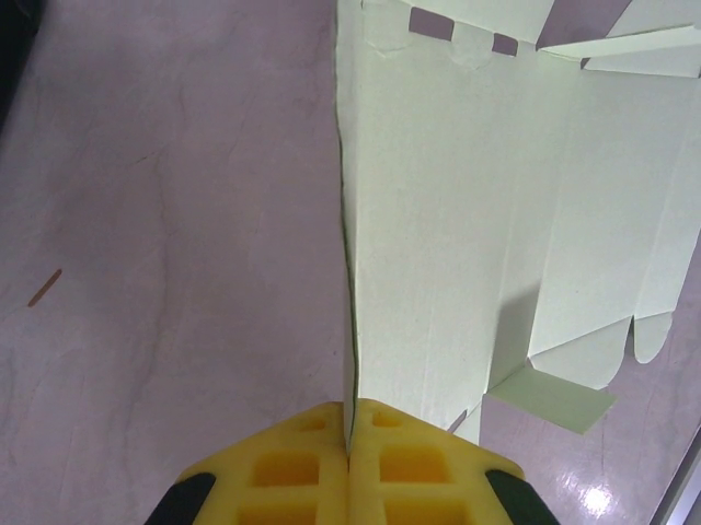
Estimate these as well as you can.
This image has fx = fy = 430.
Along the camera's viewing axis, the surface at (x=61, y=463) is thirty-three centimetres out.
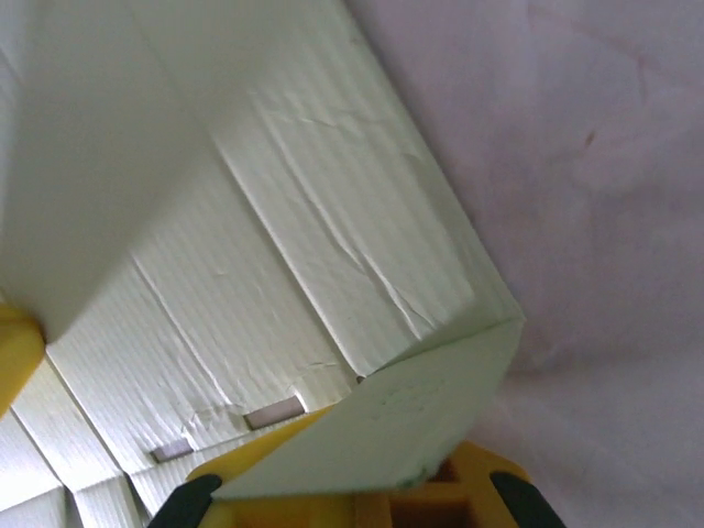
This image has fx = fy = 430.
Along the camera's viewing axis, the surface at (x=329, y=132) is eight centimetres out.
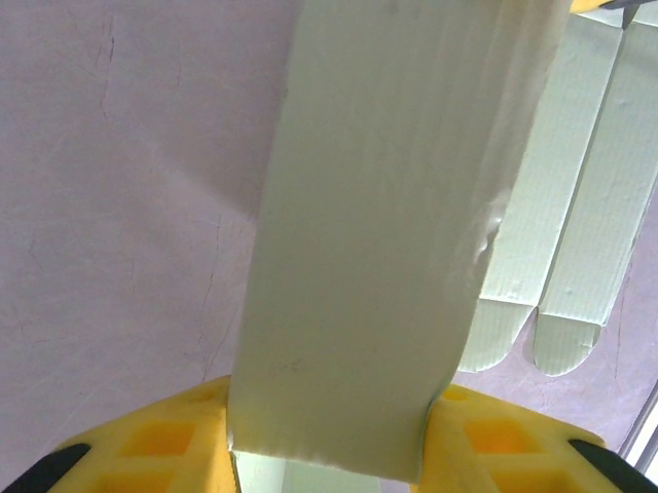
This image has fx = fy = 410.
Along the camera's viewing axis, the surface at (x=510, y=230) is twenty centimetres out.
